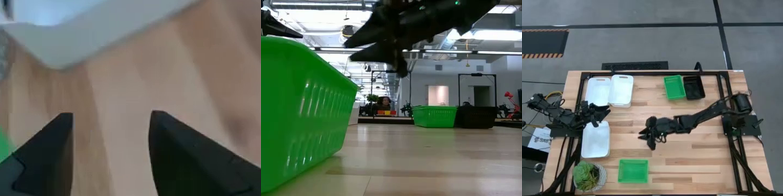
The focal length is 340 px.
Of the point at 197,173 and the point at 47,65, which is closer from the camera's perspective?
the point at 197,173

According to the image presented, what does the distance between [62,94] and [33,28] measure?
0.236 feet

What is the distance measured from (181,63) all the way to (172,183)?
0.215 metres

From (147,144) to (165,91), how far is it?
0.155 feet

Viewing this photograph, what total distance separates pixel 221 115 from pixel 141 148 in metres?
0.063

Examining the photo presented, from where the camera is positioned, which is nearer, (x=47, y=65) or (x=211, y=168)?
(x=211, y=168)

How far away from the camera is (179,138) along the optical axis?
8.8 cm

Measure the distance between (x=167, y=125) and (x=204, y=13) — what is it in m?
0.243

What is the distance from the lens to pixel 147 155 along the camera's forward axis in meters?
0.263

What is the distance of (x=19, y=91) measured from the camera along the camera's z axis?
1.163 ft

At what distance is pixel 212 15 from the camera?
31.3 cm

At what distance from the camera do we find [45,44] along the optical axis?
0.314m

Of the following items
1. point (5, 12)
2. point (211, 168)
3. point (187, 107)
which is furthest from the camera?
point (5, 12)

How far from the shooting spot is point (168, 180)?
0.307 feet

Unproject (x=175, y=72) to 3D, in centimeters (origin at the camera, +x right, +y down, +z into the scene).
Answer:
(3.6, -2.2, 29.4)

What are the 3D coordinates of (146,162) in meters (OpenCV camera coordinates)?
(0.010, 0.046, 0.260)

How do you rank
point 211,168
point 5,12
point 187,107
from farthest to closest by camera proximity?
1. point 5,12
2. point 187,107
3. point 211,168

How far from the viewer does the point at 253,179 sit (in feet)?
0.231

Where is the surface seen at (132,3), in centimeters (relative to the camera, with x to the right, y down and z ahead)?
(0.1, -8.5, 30.6)

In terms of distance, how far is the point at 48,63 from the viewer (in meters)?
0.337

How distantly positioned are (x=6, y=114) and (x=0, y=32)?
96mm

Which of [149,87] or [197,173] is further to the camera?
[149,87]

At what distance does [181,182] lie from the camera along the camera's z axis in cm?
8.6
